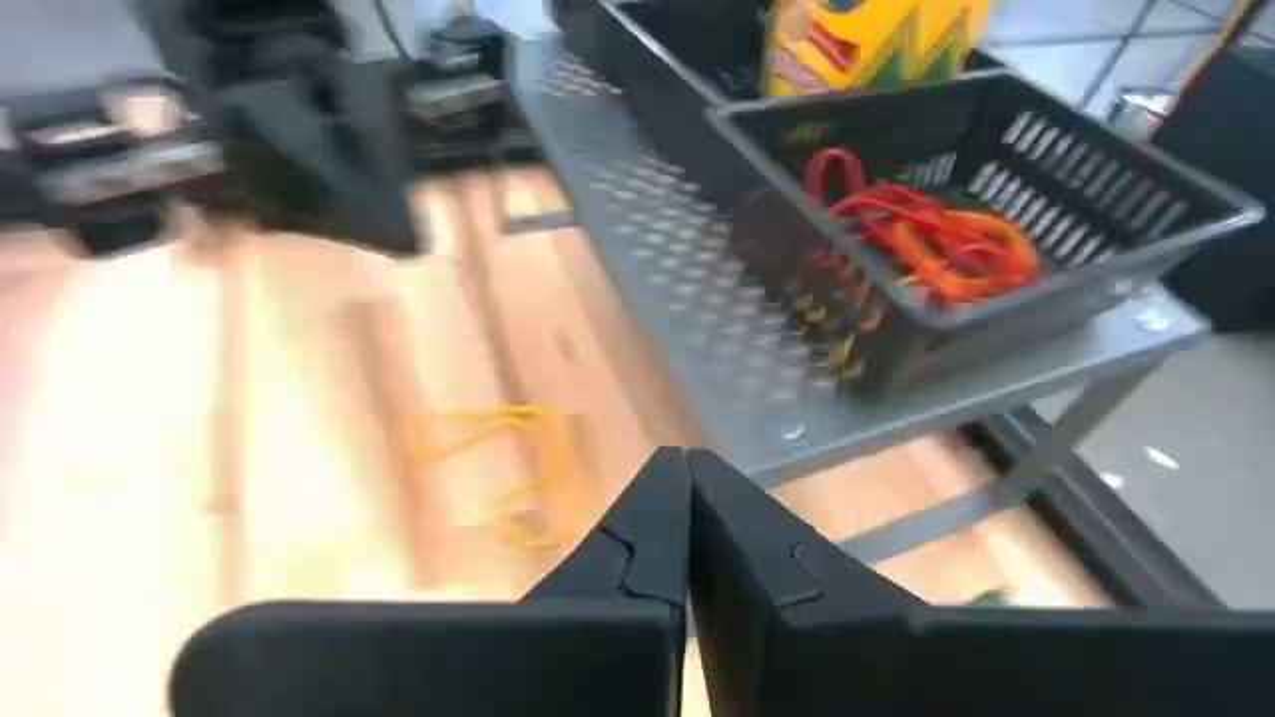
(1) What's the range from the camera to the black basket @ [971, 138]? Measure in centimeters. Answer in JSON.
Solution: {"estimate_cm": 28.2}
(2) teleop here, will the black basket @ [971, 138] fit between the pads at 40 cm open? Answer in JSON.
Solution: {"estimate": true}
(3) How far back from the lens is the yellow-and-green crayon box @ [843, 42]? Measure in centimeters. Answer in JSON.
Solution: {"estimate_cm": 26.7}
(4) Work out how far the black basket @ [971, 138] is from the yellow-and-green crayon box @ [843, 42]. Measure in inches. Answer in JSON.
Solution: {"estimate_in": 2.8}
